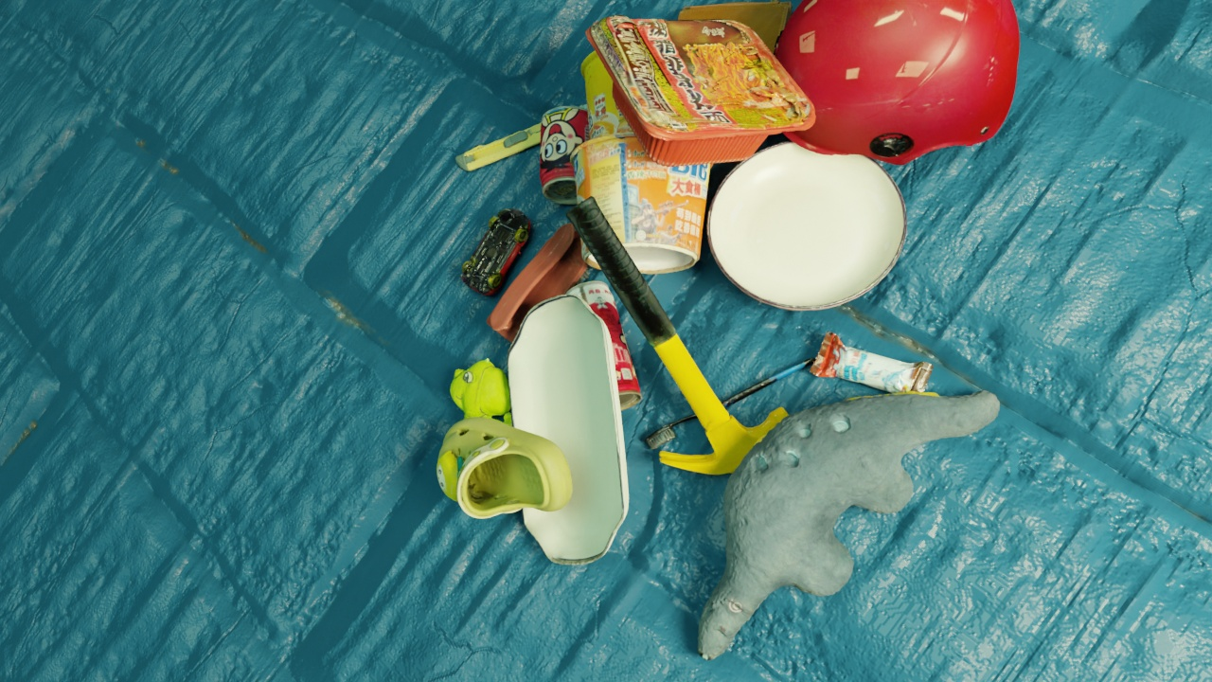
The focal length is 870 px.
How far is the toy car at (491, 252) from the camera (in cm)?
100.7
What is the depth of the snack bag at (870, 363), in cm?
82.7
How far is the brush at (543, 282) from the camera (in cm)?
95.2
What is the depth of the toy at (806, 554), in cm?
78.8
